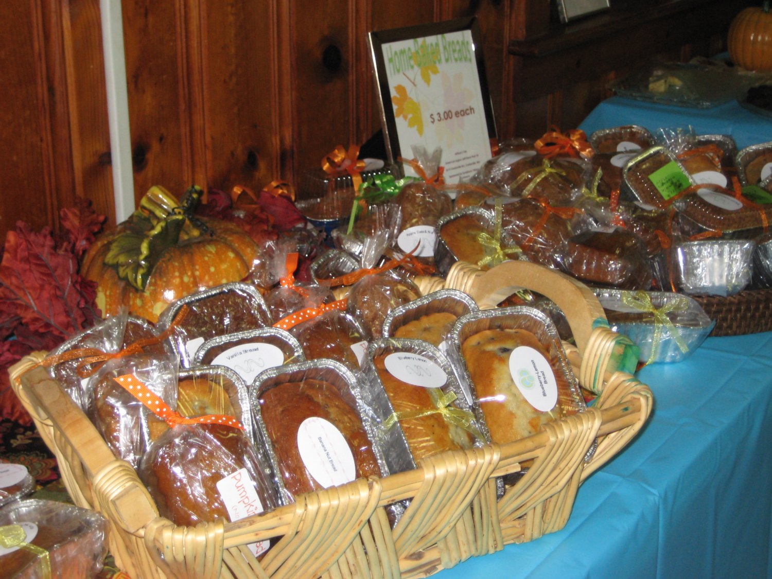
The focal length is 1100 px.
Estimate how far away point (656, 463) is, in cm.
101.6
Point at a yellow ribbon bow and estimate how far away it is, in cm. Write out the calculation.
Pixel: (440, 409)
Endpoints: (386, 418), (471, 412)
Span in pixels = √((471 − 386)² + (418 − 412)²) = 85 px
Actual span ≈ 7.0 cm
Distance from the camera = focal length × actual span ÷ span in pixels = 1100 × 7.0 ÷ 85 = 90.6 cm
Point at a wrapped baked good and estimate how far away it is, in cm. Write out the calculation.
Pixel: (515, 370)
Endpoints: (477, 313), (548, 421)
Span in pixels = √((548 − 477)² + (421 − 313)²) = 129 px
Actual span ≈ 11.2 cm
Distance from the camera = focal length × actual span ÷ span in pixels = 1100 × 11.2 ÷ 129 = 95.5 cm
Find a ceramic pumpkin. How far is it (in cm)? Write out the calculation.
Pixel: (165, 256)
Endpoints: (85, 277), (245, 234)
Span in pixels = √((245 − 85)² + (277 − 234)²) = 166 px
Actual span ≈ 17.1 cm
Distance from the camera = focal length × actual span ÷ span in pixels = 1100 × 17.1 ÷ 166 = 113.3 cm
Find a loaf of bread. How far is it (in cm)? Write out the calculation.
Pixel: (307, 407)
Endpoints: (264, 391), (380, 475)
Span in pixels = √((380 − 264)² + (475 − 391)²) = 143 px
Actual span ≈ 11.3 cm
Distance from the camera = focal length × actual span ÷ span in pixels = 1100 × 11.3 ÷ 143 = 86.9 cm
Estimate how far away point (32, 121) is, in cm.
116.5
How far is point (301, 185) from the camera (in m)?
1.511
